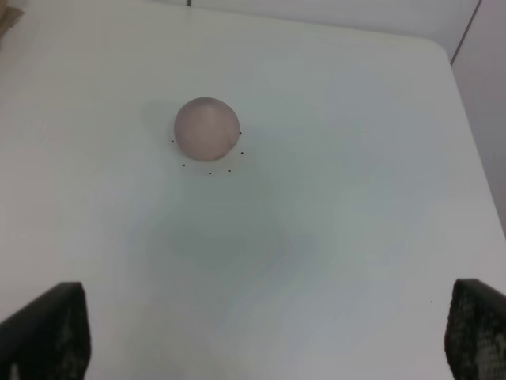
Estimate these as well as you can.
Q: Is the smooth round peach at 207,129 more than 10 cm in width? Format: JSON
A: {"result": false}
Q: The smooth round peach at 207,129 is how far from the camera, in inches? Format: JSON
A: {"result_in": 18.3}
